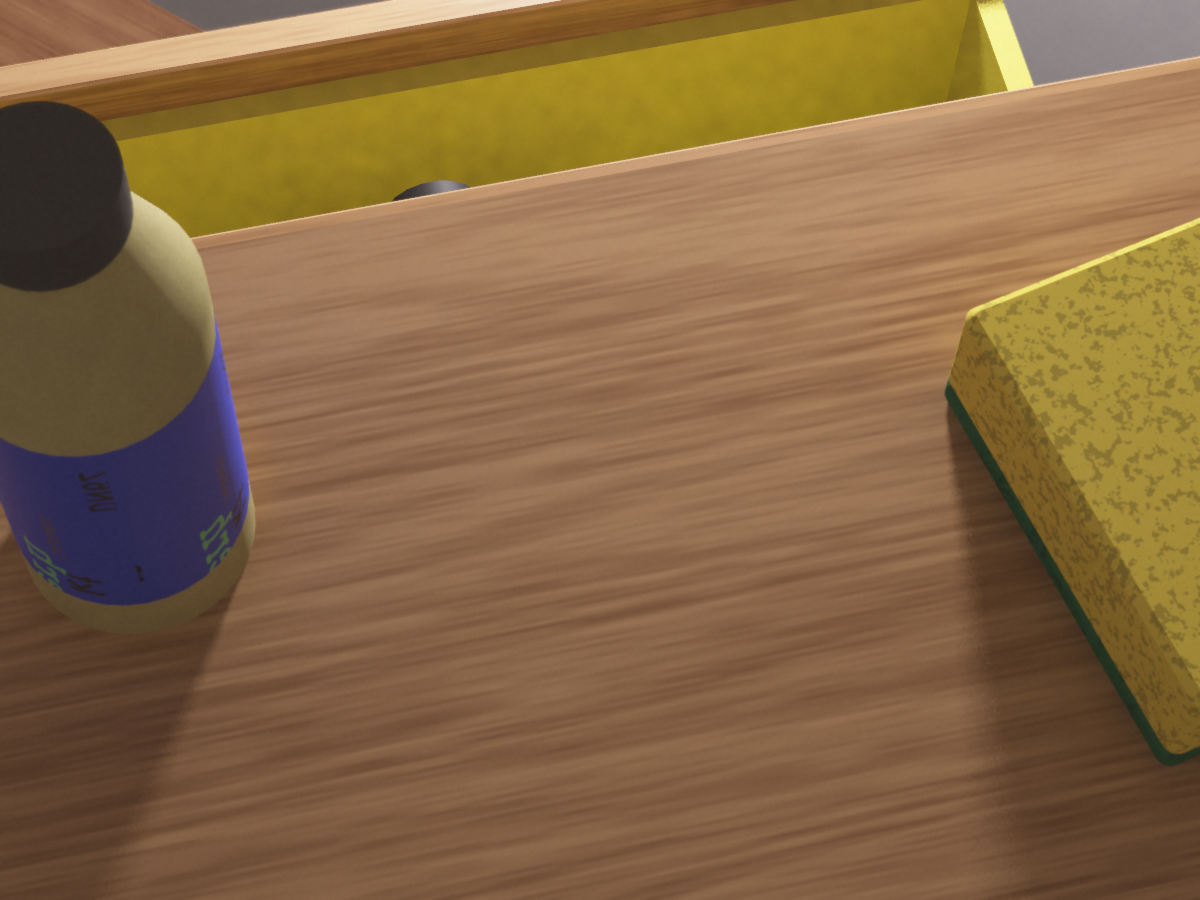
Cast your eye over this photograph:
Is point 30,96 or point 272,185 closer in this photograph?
point 30,96

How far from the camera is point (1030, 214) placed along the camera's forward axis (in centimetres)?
61.2

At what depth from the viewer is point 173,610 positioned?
55.4 cm

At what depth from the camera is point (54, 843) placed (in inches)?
21.21

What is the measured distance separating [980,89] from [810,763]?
0.345 meters

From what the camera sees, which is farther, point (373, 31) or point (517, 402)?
point (373, 31)

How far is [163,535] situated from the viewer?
0.524 metres

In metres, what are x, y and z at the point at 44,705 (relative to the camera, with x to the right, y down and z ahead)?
(-0.114, 0.053, 0.552)

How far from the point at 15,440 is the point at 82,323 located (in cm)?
3.5

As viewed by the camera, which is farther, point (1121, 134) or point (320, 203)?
point (320, 203)

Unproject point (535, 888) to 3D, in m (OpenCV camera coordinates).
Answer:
(-0.013, 0.088, 0.537)

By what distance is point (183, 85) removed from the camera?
790mm

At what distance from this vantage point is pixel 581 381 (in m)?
0.590

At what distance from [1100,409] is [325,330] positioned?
17.0 centimetres

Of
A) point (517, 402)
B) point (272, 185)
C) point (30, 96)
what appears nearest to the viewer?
point (517, 402)

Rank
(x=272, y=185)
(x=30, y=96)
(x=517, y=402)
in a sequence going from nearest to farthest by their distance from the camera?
(x=517, y=402)
(x=30, y=96)
(x=272, y=185)

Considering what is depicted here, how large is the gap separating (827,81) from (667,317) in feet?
0.899

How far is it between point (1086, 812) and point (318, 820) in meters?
0.156

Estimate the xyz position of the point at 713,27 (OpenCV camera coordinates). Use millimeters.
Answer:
(35, -128, 817)

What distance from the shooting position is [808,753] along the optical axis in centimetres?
55.1

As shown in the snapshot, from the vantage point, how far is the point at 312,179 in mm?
834

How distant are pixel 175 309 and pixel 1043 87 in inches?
10.03

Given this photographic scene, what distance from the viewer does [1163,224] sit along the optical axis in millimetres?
612
